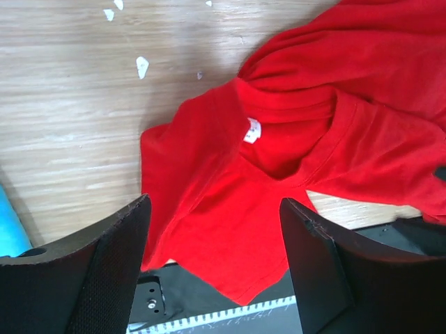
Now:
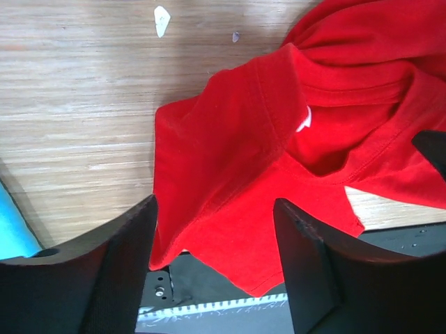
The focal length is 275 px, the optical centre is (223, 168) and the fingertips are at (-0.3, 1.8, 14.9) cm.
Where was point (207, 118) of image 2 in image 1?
[180, 135]
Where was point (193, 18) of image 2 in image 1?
[166, 63]
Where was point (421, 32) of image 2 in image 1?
[336, 64]
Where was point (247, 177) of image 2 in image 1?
[210, 177]
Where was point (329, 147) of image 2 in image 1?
[285, 156]
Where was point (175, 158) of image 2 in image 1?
[158, 171]
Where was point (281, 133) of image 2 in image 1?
[233, 140]
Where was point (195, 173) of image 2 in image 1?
[173, 179]
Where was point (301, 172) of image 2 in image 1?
[264, 178]
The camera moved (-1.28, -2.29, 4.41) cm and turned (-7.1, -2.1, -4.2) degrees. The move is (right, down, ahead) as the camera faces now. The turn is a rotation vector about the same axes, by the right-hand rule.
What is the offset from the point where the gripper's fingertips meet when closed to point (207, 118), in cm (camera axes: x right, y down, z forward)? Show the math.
Same point in image 1: (180, 135)
Lens distortion: small
With the camera's turn undone = (180, 135) rotated by (7.1, 2.1, 4.2) degrees = (193, 97)
Disparity in y = 97 - 118 = -21 px
Pixels from centre = 97 - 168 = -71 px
Depth = (focal length * move down - pixels from centre * move ahead) / disparity = (275 * (-2.29) - (-71) * 4.41) / (-21) = (-629.75 - (-313.11)) / (-21) = -316.64 / (-21) = 15.1 cm
Right of the camera = (x - centre x) * depth / focal length = (207 - 223) * 15.1 / 275 = -0.9 cm
Down from the camera = (y - centre y) * depth / focal length = (118 - 168) * 15.1 / 275 = -2.7 cm
From the fingertips = (right, down, depth) - fingertips = (-0.9, -2.7, 15.1) - (-0.3, 1.8, 14.9) = (-0.6, -4.5, 0.2) cm
Between the fingers? no
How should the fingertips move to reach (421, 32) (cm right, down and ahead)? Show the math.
Same point in image 1: (336, 64)
Lens distortion: small
With the camera's turn undone = (336, 64) rotated by (7.1, 2.1, 4.2) degrees = (364, 31)
Disparity in x = 364 - 421 = -57 px
Pixels from centre = 364 - 223 = 141 px
Depth = (focal length * move right - pixels from centre * move ahead) / disparity = (275 * (-1.28) - 141 * 4.41) / (-57) = (-352 - 621.81) / (-57) = -973.81 / (-57) = 17.1 cm
Right of the camera: about 12.5 cm
Down from the camera: about -8.6 cm
From the fingertips = (right, down, depth) - fingertips = (12.5, -8.6, 17.1) - (-0.3, 1.8, 14.9) = (12.8, -10.4, 2.2) cm
Between the fingers? no
